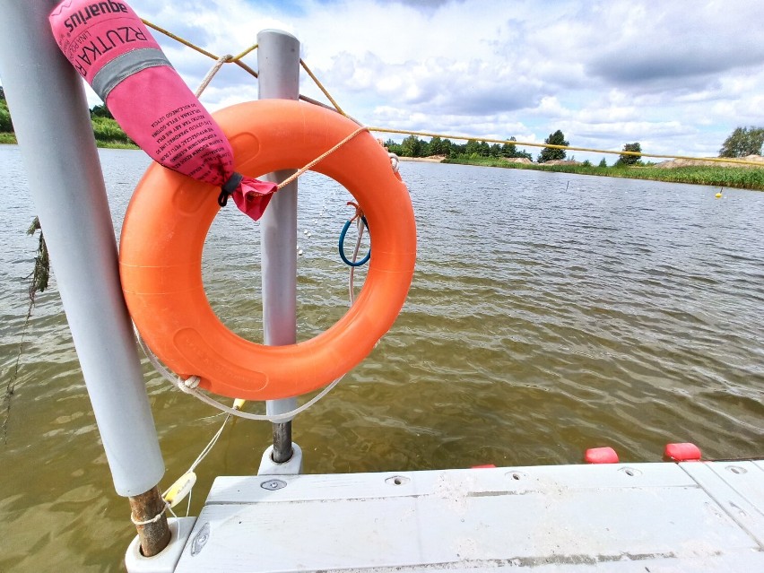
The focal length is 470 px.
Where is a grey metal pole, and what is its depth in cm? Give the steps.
Location: (279, 220)
Opposite edges: (275, 30), (282, 460)
Size in pixels = √((282 − 275)² + (460 − 30)²) = 430 px
True size ≈ 111.9 cm
Distance from the camera = focal length × true size / size in pixels = 470 × 111.9 / 430 = 122.3 cm
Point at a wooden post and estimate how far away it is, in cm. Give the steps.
Location: (150, 521)
Opposite edges: (146, 491), (155, 554)
Size in pixels = √((155 − 146)² + (554 − 491)²) = 64 px
True size ≈ 14.6 cm
Distance from the camera = focal length × true size / size in pixels = 470 × 14.6 / 64 = 107.2 cm
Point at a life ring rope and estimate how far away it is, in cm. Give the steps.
Location: (207, 400)
Opposite edges: (141, 348), (304, 411)
Size in pixels = √((304 − 141)² + (411 − 348)²) = 175 px
True size ≈ 40.2 cm
Distance from the camera = focal length × true size / size in pixels = 470 × 40.2 / 175 = 108.0 cm
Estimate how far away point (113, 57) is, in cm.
78.8
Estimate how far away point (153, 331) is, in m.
0.996
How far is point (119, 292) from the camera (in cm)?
98.0
